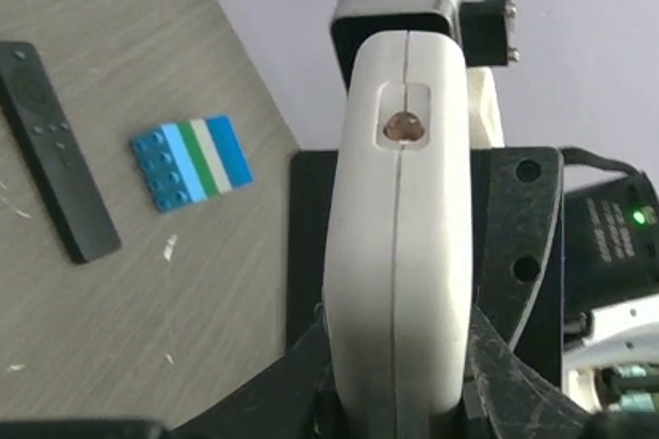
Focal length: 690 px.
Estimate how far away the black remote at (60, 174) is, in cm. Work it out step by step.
Actual size ≈ 14.9 cm
Edge pixels: (1, 42), (98, 257)
Apparent size = sqrt((98 - 1)^2 + (257 - 42)^2) = 236 px
Depth = focal length * actual size / apparent size = 690 * 14.9 / 236 = 43.6 cm
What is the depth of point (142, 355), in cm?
47.7
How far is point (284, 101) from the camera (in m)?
0.792
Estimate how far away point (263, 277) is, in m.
0.645
